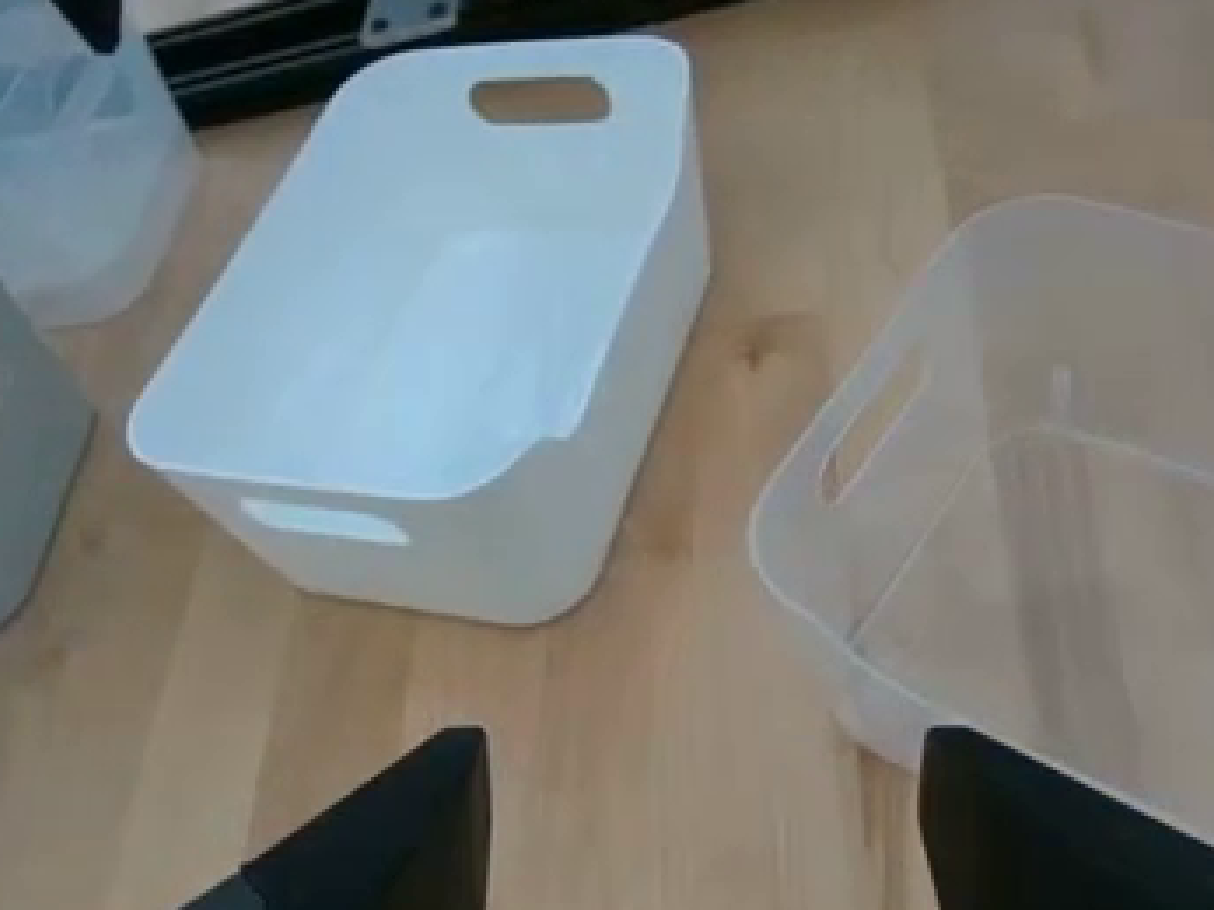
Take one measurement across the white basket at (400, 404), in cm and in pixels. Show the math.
Physical span ≈ 21.1 cm
Edges: (329, 593), (534, 42)
Span in pixels = √((534 - 329)² + (593 - 42)²) = 588 px
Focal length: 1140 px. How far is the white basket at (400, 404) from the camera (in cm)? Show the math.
Distance = focal length · physical span / span in pixels = 1140 · 21.1 / 588 = 40.9 cm
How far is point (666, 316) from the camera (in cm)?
38.4
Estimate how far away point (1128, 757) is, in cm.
29.4
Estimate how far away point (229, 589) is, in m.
0.414
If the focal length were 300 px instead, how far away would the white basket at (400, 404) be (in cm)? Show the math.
Distance = focal length · physical span / span in pixels = 300 · 21.1 / 588 = 10.8 cm
